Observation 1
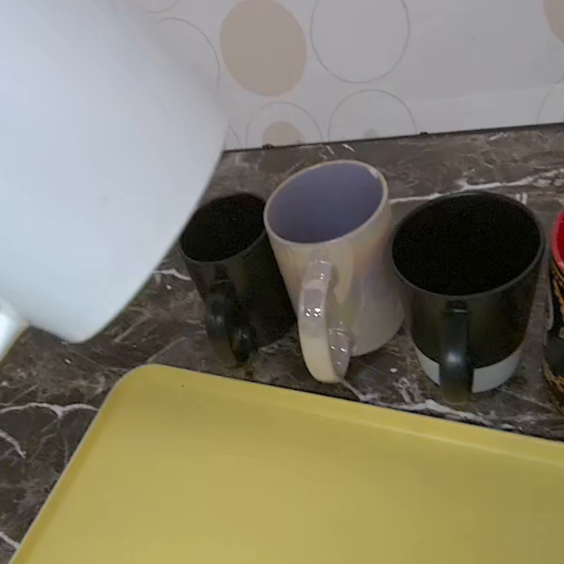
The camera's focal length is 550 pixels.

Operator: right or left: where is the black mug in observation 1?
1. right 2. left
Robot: 1
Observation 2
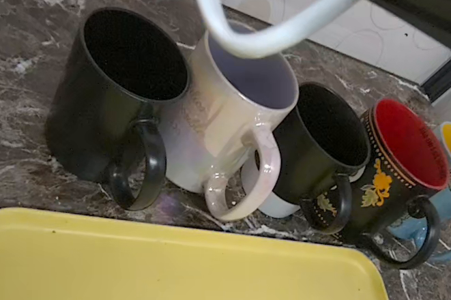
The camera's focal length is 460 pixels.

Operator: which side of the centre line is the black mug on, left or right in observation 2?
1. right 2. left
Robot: 2
